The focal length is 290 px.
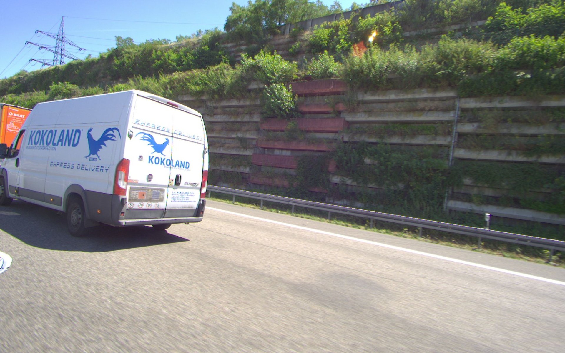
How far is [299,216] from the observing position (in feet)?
46.5

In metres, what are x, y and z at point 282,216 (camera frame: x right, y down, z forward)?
(-0.05, 1.42, 13.12)

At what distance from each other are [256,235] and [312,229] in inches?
117

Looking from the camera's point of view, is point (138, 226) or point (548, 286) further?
point (548, 286)

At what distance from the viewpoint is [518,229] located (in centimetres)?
1221

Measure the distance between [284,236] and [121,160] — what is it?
4.85 meters

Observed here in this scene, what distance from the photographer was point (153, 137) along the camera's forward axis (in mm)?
4435

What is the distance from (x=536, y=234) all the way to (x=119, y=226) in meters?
14.4

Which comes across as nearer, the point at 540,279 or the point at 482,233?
the point at 540,279

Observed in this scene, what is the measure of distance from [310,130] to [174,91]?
1466 centimetres

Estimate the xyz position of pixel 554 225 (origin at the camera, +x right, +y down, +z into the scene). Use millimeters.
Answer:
(11582, 1680, 12414)

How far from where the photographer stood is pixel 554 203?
12050mm

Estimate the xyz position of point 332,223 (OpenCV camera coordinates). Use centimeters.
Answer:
(220, 166, 1299)

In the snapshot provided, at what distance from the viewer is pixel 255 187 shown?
20.2 meters

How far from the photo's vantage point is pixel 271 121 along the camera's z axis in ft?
66.4

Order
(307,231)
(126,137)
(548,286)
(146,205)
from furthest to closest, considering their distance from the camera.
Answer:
(307,231)
(548,286)
(126,137)
(146,205)

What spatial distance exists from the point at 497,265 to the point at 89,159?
10198 millimetres

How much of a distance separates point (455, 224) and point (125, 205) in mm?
13227

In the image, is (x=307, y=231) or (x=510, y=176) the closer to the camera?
(x=307, y=231)

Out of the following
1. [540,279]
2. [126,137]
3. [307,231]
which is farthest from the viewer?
[307,231]

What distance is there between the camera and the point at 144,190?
4.42 meters

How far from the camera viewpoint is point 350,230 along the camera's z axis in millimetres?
11393

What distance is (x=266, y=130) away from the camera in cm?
1962
